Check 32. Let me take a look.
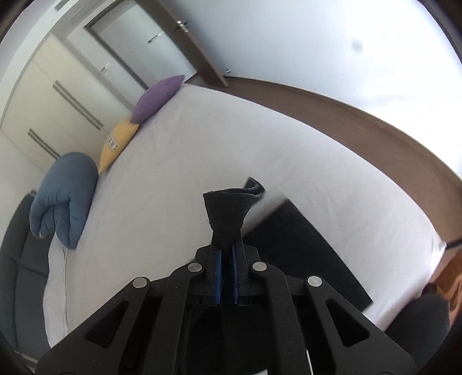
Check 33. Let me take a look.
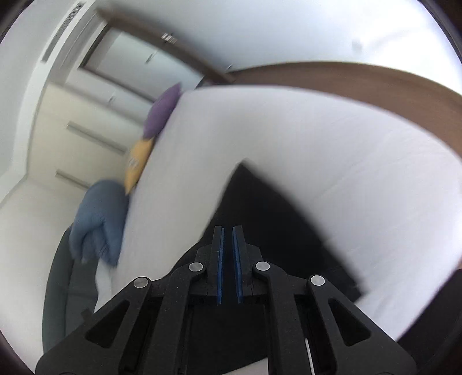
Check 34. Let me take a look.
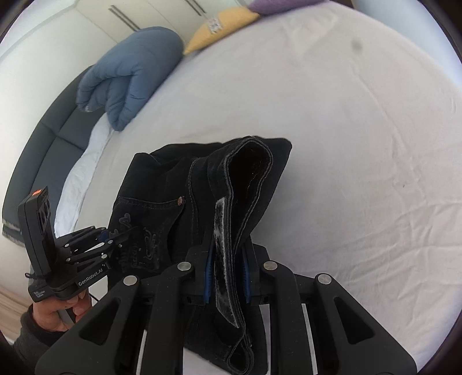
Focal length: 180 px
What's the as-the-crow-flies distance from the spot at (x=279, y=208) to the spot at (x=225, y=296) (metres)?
0.133

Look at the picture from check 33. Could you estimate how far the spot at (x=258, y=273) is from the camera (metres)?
0.074

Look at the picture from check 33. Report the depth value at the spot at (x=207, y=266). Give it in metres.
0.085

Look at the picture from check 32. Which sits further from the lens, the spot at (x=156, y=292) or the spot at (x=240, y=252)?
spot at (x=240, y=252)

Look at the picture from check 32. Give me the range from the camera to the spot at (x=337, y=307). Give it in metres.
0.050

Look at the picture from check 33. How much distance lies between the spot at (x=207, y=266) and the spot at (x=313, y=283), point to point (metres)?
0.052

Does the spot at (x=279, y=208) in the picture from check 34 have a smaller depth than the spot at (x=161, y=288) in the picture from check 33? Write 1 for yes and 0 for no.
0

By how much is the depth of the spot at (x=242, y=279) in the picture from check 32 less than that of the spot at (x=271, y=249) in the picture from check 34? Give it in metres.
0.112

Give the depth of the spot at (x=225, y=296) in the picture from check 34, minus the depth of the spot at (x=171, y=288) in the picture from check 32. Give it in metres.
0.026

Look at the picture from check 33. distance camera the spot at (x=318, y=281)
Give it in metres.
0.067

